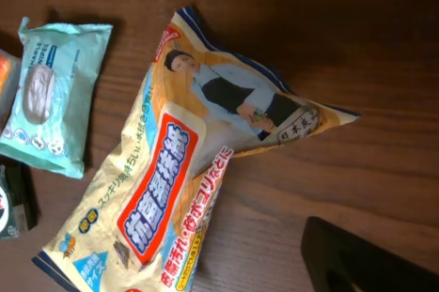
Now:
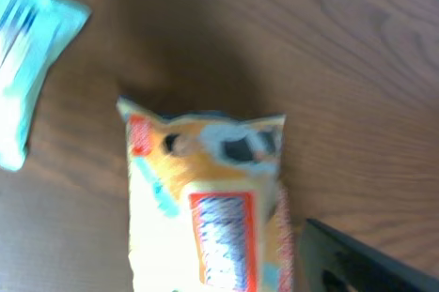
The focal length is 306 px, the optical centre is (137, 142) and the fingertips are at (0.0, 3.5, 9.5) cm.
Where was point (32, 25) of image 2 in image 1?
[54, 59]
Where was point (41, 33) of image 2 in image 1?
[64, 61]
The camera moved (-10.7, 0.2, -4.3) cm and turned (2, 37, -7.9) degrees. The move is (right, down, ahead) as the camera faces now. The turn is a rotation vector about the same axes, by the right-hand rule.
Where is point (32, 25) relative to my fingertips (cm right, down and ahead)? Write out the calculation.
In image 1: (54, 59)
Lens distortion: small
Corrected for the turn = (54, 59) rotated by (-2, -37, 7.9) degrees = (-229, -6)
Disparity in x = -229 − 32 = -261 px
Pixels from centre = -229 − 137 = -366 px
Depth = (focal length × move right − pixels from centre × move ahead) ÷ disparity = (306 × (-10.7) − (-366) × (-4.3)) ÷ (-261) = (-3274.2 − 1573.8) ÷ (-261) = -4848 ÷ (-261) = 18.6 cm
Right of the camera = (x − centre x) × depth ÷ focal length = (32 − 137) × 18.6 ÷ 306 = -6.4 cm
Down from the camera = (y − centre y) × depth ÷ focal length = (25 − 142) × 18.6 ÷ 306 = -7.1 cm
Offset = (right, down, depth) − fingertips = (-6.4, -7.1, 18.6) − (0.0, 3.5, 9.5) = (-6.4, -10.6, 9.1) cm
Would closing now pinch that exact spot? no
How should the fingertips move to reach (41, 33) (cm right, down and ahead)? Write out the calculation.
In image 1: (64, 61)
Lens distortion: small
Corrected for the turn = (64, 61) rotated by (-2, -37, 7.9) degrees = (-207, 4)
Disparity in x = -207 − 41 = -248 px
Pixels from centre = -207 − 137 = -344 px
Depth = (focal length × move right − pixels from centre × move ahead) ÷ disparity = (306 × (-10.7) − (-344) × (-4.3)) ÷ (-248) = (-3274.2 − 1479.2) ÷ (-248) = -4753.4 ÷ (-248) = 19.2 cm
Right of the camera = (x − centre x) × depth ÷ focal length = (41 − 137) × 19.2 ÷ 306 = -6.0 cm
Down from the camera = (y − centre y) × depth ÷ focal length = (33 − 142) × 19.2 ÷ 306 = -6.8 cm
Offset = (right, down, depth) − fingertips = (-6.0, -6.8, 19.2) − (0.0, 3.5, 9.5) = (-6.0, -10.3, 9.7) cm
Would closing now pinch that exact spot? no
